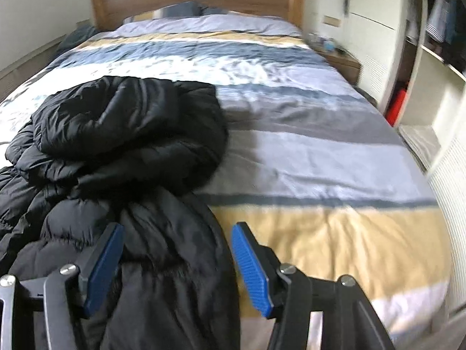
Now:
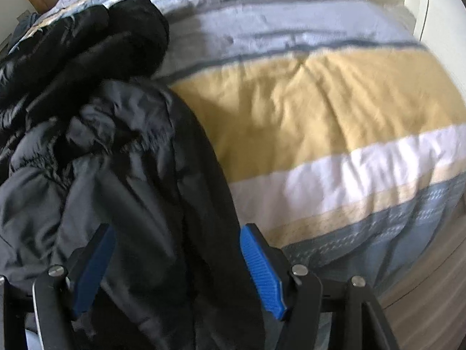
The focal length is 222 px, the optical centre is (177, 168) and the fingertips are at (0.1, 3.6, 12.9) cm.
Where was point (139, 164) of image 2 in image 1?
[183, 296]
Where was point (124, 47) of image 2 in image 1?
[187, 159]
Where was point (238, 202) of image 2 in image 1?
[242, 333]
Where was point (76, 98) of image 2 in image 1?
[128, 189]
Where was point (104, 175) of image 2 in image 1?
[157, 301]
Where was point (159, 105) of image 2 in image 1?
[209, 248]
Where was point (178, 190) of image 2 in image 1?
[210, 327]
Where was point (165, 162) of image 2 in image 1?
[206, 305]
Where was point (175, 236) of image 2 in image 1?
out of view
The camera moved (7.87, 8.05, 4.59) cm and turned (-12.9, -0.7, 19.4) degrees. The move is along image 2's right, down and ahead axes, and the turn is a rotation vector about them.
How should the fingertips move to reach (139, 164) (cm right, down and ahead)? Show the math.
Match in image 1: (183, 296)
Lens distortion: too large to triangulate
Depth by eye ~ 18.7 cm
Right of the camera = (x - centre x) * depth / focal length = (139 - 177) * 18.7 / 222 = -3.2 cm
Down from the camera = (y - centre y) * depth / focal length = (164 - 168) * 18.7 / 222 = -0.3 cm
Offset = (right, down, depth) - fingertips = (-3.2, -0.3, 18.7) - (0.1, 3.6, 12.9) = (-3.3, -3.9, 5.8) cm
Between the fingers? no
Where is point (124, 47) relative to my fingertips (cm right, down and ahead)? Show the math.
Match in image 1: (187, 159)
Lens distortion: too large to triangulate
Depth by eye ~ 27.6 cm
Right of the camera ~ -7.6 cm
Down from the camera ~ -17.2 cm
Offset = (right, down, depth) - fingertips = (-7.6, -17.2, 27.6) - (0.1, 3.6, 12.9) = (-7.7, -20.8, 14.7) cm
Between the fingers? no
